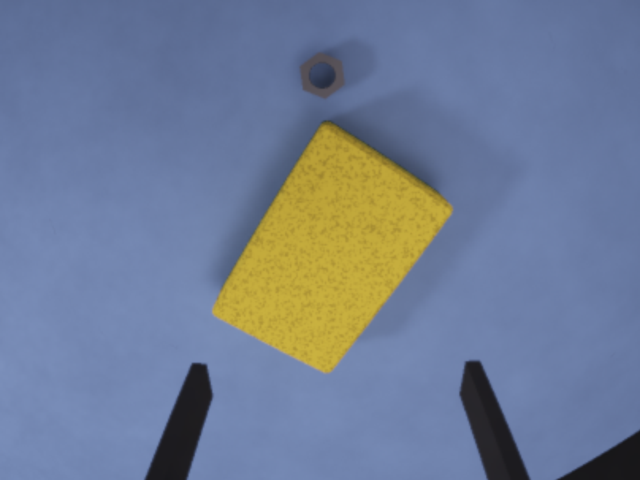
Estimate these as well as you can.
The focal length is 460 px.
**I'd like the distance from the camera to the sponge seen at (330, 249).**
21.2 centimeters

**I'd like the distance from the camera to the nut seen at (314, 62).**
19.8 centimeters

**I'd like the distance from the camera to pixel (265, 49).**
20.6 centimeters

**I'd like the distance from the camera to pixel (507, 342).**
26.1 centimeters

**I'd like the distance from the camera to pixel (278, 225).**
20.8 centimeters

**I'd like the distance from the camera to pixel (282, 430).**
28.5 centimeters

